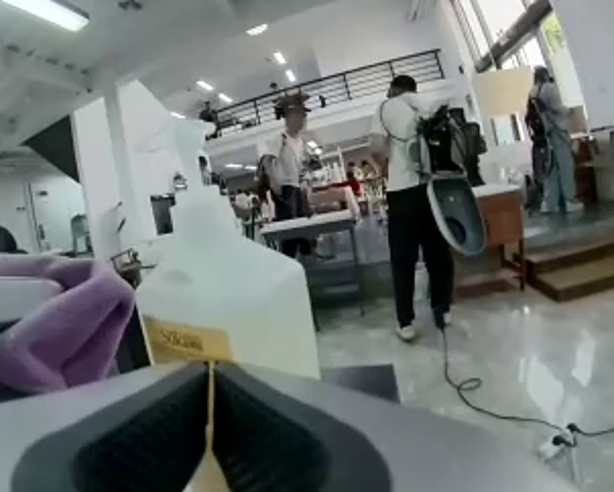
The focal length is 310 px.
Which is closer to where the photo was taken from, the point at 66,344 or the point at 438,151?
point at 66,344
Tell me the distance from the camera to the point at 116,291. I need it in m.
0.16
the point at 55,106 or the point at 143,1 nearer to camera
point at 143,1
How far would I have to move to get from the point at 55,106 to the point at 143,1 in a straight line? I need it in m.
1.96
